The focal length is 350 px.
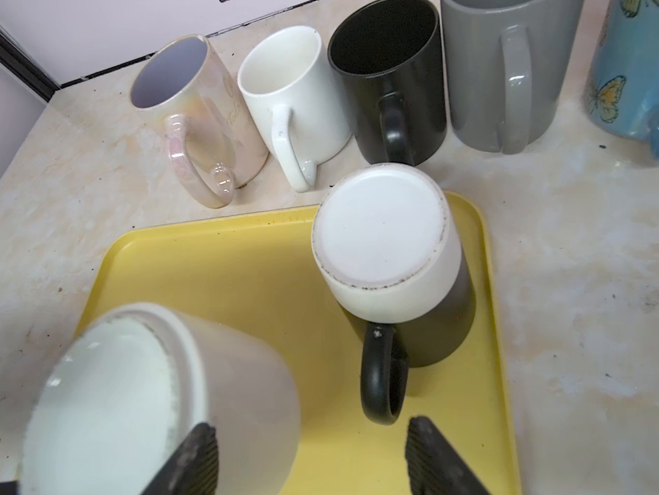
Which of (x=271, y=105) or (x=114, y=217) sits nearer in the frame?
(x=271, y=105)

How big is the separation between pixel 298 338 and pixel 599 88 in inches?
10.50

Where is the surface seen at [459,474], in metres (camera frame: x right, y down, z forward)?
(0.026, 0.043, 0.074)

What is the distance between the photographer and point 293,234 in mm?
316

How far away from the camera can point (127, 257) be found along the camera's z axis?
376 mm

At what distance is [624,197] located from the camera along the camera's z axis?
0.24 meters

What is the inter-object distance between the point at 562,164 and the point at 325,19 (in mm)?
342

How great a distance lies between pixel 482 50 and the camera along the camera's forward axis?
216mm

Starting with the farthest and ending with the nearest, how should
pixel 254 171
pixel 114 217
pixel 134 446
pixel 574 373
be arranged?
1. pixel 114 217
2. pixel 254 171
3. pixel 574 373
4. pixel 134 446

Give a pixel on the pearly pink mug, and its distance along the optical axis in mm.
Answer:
(202, 101), 286 mm

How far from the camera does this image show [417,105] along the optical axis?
0.25 meters

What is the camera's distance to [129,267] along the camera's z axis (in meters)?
0.37

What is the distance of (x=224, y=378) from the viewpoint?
127 mm

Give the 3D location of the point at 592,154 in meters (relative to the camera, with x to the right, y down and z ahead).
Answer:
(0.187, -0.063, 0.262)

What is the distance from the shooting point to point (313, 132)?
0.31 m

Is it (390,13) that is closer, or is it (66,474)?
(66,474)

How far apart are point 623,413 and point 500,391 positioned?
0.06 metres

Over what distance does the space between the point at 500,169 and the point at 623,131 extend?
0.08 m
